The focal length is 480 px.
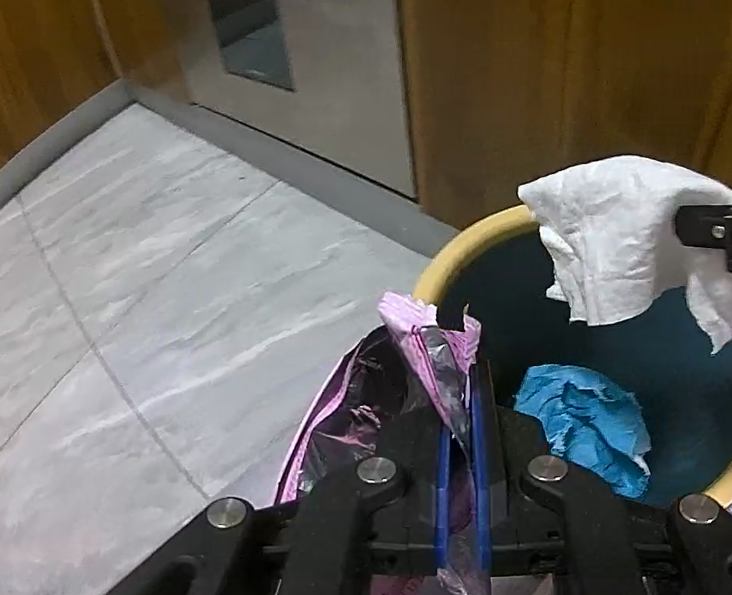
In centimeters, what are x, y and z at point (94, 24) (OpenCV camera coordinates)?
(-79.0, -70.4, 100.1)

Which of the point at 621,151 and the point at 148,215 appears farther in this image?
the point at 148,215

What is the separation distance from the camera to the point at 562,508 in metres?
0.06

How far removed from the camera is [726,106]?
246 millimetres

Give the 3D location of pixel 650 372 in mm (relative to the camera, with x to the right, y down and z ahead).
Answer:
(269, 77, 397)

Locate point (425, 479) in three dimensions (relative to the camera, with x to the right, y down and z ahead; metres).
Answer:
(0.009, 0.031, 0.076)

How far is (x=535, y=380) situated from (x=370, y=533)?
0.37m

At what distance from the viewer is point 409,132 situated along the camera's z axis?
1.696 feet

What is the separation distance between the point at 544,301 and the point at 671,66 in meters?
0.23

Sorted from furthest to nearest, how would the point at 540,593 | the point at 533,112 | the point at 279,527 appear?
the point at 533,112, the point at 540,593, the point at 279,527

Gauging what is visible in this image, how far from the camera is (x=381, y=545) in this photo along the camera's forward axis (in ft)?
0.22

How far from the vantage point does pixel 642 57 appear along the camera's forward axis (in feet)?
0.89

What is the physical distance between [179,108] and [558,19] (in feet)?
3.05

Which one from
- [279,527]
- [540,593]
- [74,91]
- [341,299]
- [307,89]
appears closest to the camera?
[279,527]

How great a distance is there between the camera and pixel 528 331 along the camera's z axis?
419 mm

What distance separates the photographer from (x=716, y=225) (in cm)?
14.9

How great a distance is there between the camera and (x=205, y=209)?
0.86m

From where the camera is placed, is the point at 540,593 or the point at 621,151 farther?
the point at 621,151

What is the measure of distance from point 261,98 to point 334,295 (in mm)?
329

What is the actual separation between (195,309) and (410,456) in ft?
2.25

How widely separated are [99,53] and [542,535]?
1459 mm

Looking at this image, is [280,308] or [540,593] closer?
[540,593]

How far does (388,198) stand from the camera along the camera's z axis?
652 mm
